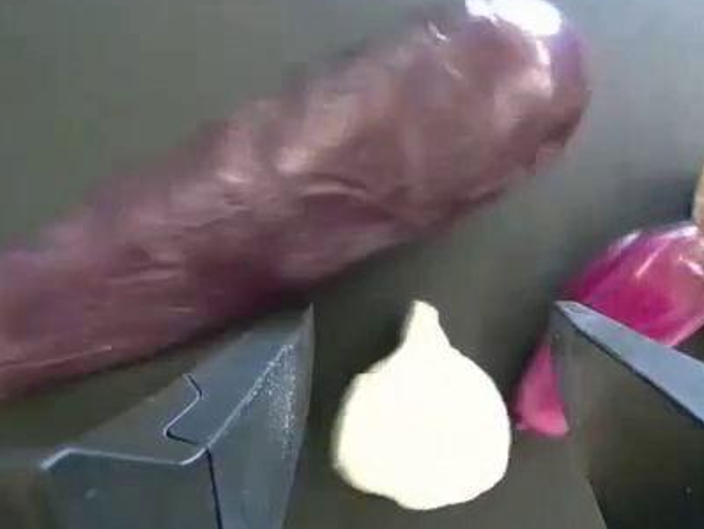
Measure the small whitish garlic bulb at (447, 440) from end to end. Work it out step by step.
True span ≈ 3.5 cm
Edge pixels: (363, 373), (498, 480)
Span in the image = √((498 - 363)² + (480 - 373)²) = 172 px
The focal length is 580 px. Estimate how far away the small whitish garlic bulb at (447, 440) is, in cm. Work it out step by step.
Depth = focal length · true span / span in the image = 580 · 3.5 / 172 = 11.8 cm
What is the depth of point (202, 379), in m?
0.074
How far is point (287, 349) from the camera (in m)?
0.085
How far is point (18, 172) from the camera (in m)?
0.115
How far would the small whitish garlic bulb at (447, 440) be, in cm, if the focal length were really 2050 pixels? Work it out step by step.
Depth = focal length · true span / span in the image = 2050 · 3.5 / 172 = 41.7 cm
